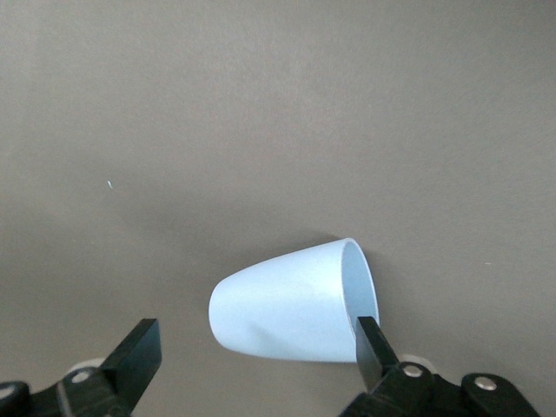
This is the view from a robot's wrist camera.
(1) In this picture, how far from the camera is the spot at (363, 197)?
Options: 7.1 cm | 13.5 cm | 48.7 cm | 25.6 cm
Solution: 25.6 cm
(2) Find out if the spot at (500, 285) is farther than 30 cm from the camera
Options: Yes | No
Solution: No
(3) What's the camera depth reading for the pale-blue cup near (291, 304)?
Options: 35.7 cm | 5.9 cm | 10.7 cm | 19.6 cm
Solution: 19.6 cm
